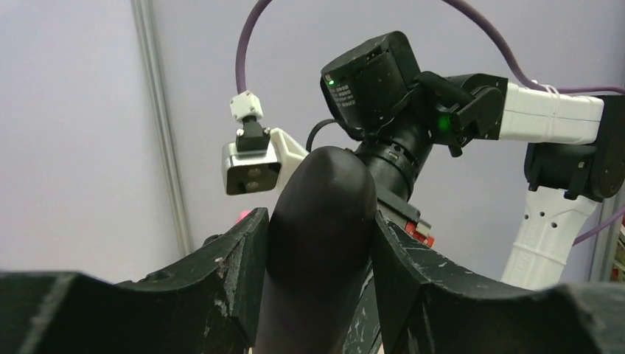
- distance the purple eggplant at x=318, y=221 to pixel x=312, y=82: 65.3 centimetres
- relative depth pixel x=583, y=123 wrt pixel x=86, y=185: -28.3 centimetres
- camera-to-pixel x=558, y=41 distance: 60.1 centimetres
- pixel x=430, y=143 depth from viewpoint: 28.2 centimetres
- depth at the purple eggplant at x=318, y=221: 12.3 centimetres
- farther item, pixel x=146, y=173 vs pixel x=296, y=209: pixel x=146, y=173
